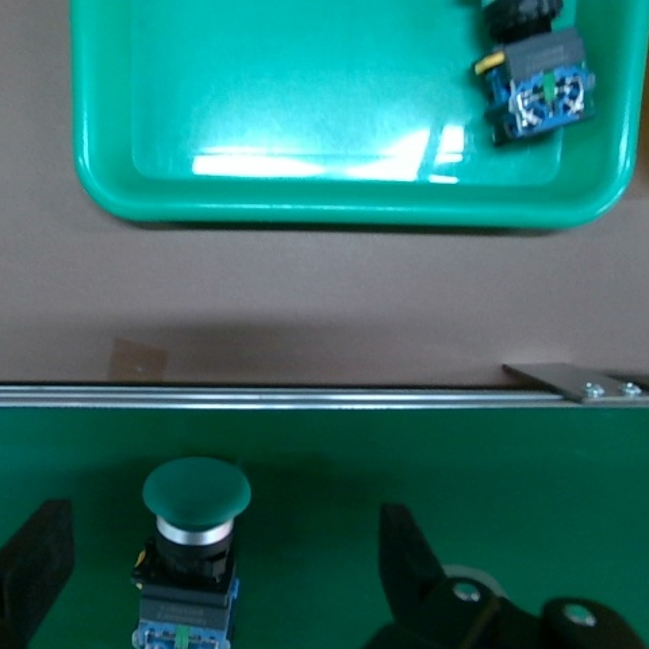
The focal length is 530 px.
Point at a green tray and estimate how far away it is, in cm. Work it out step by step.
Pixel: (344, 188)
Edges: (73, 114), (640, 114)
Span in pixels = 640 - 73 = 567 px
Physical span: about 25.2 cm
Distance from the camera = focal length * physical span / span in pixels = 530 * 25.2 / 567 = 23.6 cm
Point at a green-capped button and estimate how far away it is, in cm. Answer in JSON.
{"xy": [192, 533], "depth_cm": 17.9}
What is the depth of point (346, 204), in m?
0.24
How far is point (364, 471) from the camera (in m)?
0.21
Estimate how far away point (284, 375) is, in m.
0.27
